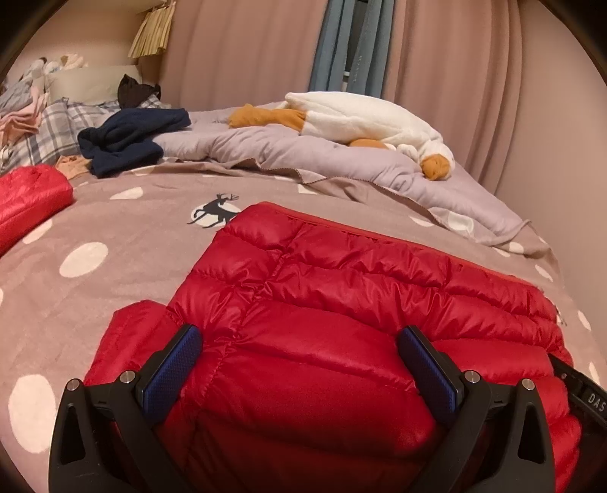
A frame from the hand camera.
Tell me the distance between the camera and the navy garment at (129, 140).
0.430 meters

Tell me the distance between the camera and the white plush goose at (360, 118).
0.542 meters

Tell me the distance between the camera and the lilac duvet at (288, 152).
0.422 meters

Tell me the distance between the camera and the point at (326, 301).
0.119 meters

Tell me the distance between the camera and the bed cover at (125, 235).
0.226 meters

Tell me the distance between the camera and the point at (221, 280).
0.127 meters

